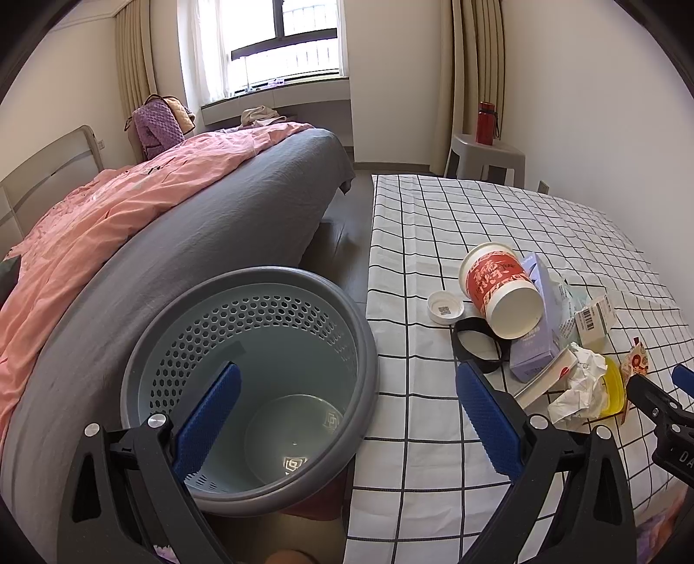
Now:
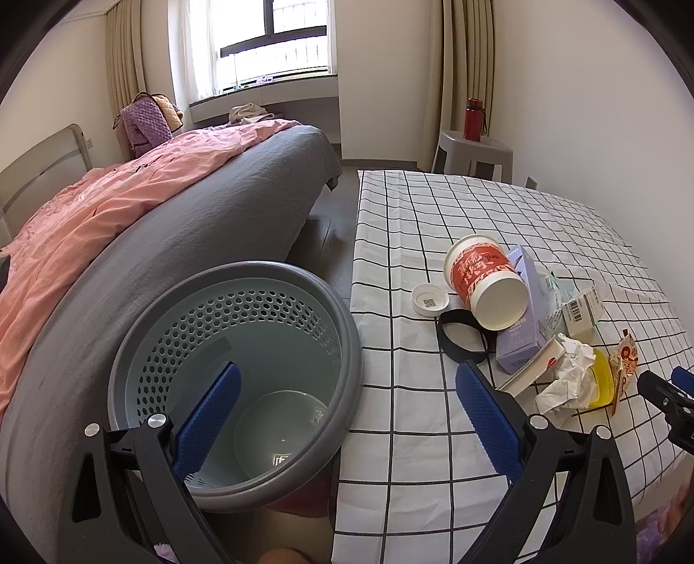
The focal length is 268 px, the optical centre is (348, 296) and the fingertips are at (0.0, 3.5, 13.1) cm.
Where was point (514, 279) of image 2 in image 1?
[529, 288]
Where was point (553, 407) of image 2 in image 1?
[565, 416]
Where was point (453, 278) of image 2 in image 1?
[468, 286]
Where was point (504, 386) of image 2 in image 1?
[517, 395]
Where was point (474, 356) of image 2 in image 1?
[486, 364]
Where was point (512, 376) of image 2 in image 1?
[525, 385]
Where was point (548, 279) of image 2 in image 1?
[562, 287]
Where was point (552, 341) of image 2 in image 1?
[565, 350]
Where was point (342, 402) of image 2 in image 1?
[358, 410]
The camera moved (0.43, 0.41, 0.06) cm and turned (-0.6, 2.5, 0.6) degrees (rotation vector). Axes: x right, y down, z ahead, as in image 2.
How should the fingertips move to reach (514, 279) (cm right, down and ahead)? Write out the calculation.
Same point in image 1: (529, 288)
Lens distortion: too large to triangulate
Depth ≈ 18.6 cm
Right of the camera ≈ 13.4 cm
Down from the camera ≈ -1.4 cm
Offset = (right, down, depth) - fingertips = (13.4, -1.4, 18.6) - (0.0, 3.5, 13.1) = (13.4, -4.9, 5.5) cm
If I closed now, would that point be between the fingertips? no
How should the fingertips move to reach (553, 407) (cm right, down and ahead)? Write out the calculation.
Same point in image 1: (565, 416)
Lens distortion: too large to triangulate
Depth ≈ 14.2 cm
Right of the camera ≈ 15.3 cm
Down from the camera ≈ 8.2 cm
Offset = (right, down, depth) - fingertips = (15.3, 8.2, 14.2) - (0.0, 3.5, 13.1) = (15.3, 4.7, 1.1) cm
If I closed now, would that point be between the fingertips? no
